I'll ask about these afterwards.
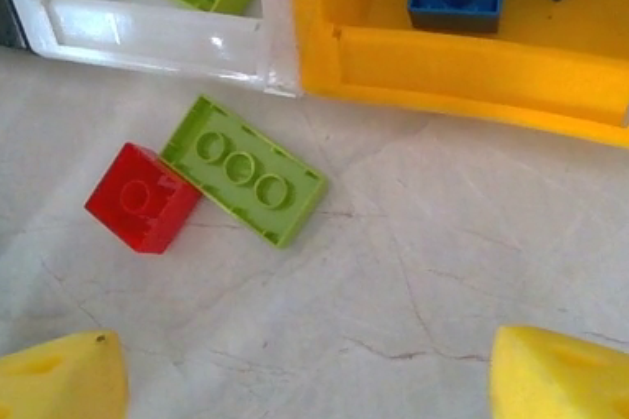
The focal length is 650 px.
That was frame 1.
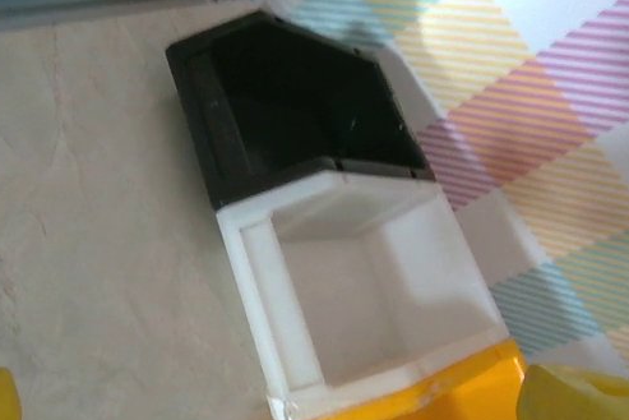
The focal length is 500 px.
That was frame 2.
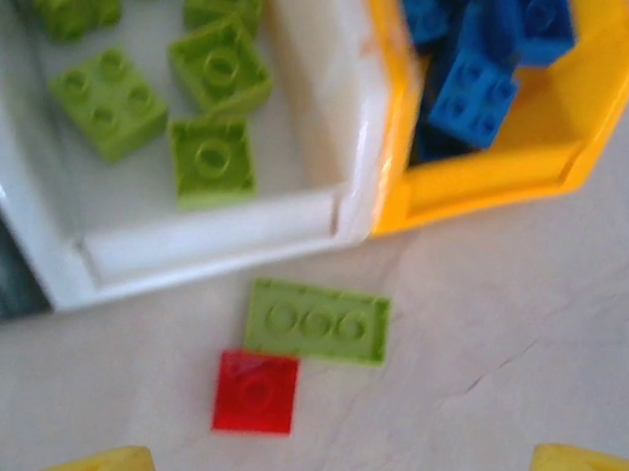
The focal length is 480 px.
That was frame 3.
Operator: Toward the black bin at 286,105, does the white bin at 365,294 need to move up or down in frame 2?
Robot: up
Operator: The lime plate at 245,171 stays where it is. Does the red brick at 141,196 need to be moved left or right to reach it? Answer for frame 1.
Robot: right
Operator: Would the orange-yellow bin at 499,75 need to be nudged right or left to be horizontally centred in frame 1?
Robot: left
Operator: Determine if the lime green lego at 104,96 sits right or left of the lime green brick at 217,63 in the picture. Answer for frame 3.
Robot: left
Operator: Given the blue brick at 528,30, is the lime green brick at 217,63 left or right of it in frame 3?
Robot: left
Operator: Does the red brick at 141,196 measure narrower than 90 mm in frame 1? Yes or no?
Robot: yes
